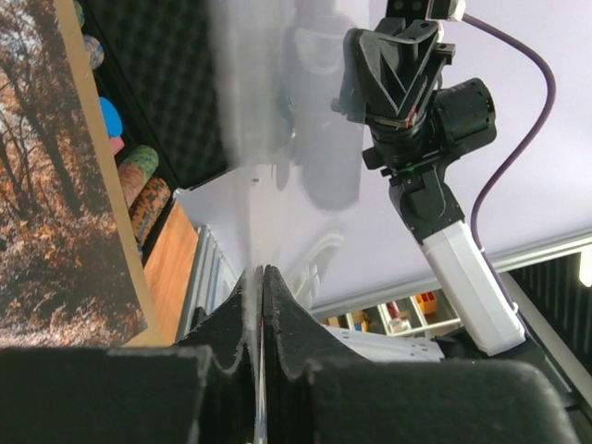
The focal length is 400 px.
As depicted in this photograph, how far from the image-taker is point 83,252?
0.333 metres

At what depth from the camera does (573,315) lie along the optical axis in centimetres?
388.7

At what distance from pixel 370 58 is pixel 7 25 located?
0.946ft

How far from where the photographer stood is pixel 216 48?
55.3cm

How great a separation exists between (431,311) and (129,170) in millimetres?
4518

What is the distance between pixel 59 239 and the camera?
0.311 metres

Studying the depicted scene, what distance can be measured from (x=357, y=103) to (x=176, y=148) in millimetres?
334

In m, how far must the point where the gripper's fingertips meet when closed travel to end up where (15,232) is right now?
0.229

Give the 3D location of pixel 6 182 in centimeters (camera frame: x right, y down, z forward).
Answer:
(-21.2, -2.9, 27.6)

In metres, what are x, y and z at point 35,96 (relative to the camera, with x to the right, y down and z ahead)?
(-0.217, -0.105, 0.316)

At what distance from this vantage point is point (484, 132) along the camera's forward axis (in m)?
0.427

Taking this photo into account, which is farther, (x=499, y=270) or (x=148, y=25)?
(x=499, y=270)

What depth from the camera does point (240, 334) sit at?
8.3cm

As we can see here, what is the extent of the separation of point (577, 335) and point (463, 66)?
4184mm

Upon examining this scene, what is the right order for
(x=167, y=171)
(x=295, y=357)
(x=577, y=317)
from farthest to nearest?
1. (x=577, y=317)
2. (x=167, y=171)
3. (x=295, y=357)

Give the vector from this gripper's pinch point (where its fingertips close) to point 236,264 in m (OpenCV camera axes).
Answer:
(-0.117, 0.072, 0.708)

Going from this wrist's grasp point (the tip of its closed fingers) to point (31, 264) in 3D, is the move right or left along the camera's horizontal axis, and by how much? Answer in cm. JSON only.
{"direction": "left", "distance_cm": 18.4}

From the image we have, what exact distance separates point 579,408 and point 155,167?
179.36 inches

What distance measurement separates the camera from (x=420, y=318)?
4454 millimetres

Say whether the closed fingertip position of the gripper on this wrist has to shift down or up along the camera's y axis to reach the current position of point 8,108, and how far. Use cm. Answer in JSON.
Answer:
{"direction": "up", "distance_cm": 10.6}

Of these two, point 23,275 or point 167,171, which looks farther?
point 167,171

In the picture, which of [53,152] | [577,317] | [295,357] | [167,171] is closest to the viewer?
[295,357]

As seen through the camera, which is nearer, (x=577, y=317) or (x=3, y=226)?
(x=3, y=226)

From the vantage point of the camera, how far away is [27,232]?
0.930 ft

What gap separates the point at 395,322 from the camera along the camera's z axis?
4483mm

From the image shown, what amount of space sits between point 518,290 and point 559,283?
610 millimetres

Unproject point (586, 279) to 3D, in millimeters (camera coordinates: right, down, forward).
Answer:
(2414, 483, 3493)
